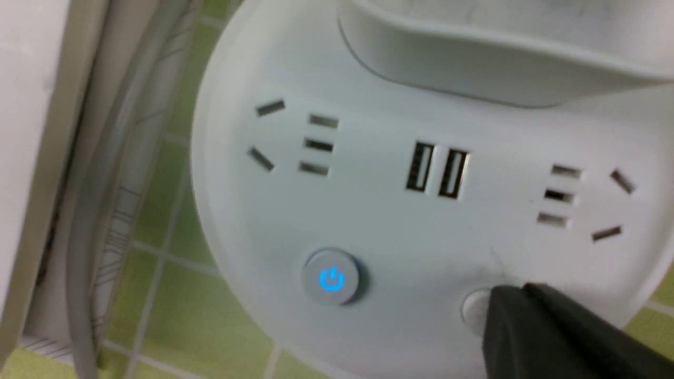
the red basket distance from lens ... Not in the image
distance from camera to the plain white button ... 5.0 inches
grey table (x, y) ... Not found
